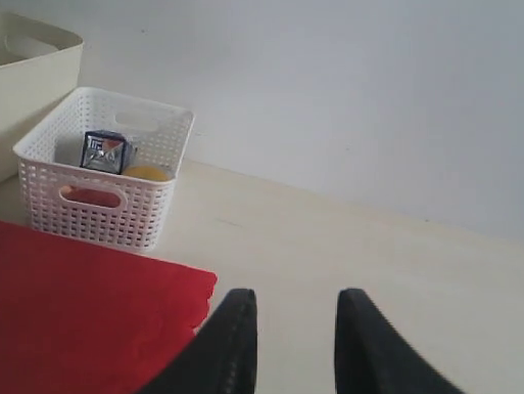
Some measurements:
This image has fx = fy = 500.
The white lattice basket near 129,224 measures 6 in across.
